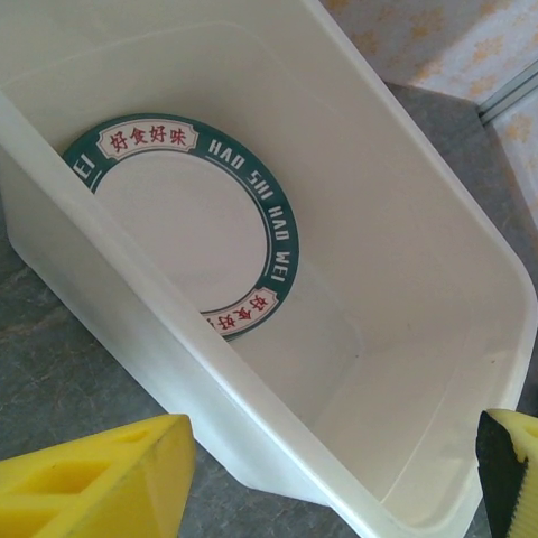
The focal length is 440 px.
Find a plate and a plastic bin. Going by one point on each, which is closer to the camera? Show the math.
Plate: at (198, 202), depth ~ 35.2 cm
Plastic bin: at (346, 404), depth ~ 39.0 cm
Compare the depths: 35.2 < 39.0
Answer: plate
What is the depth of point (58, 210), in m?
0.165
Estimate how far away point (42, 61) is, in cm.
21.9
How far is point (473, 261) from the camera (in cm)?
33.9
